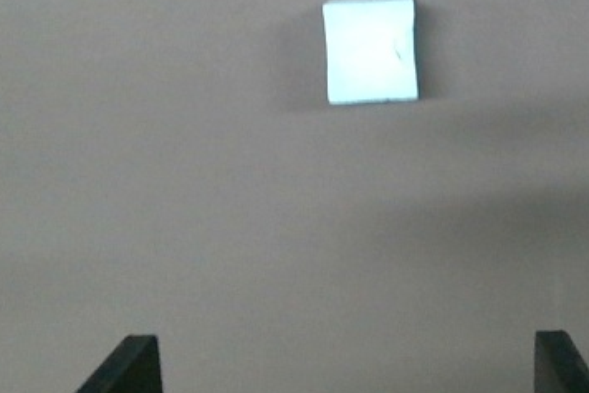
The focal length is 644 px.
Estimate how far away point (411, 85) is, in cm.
40.9
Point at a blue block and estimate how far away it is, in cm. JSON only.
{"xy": [371, 50], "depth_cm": 40.8}
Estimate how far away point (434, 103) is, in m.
0.466
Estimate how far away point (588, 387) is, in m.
0.123
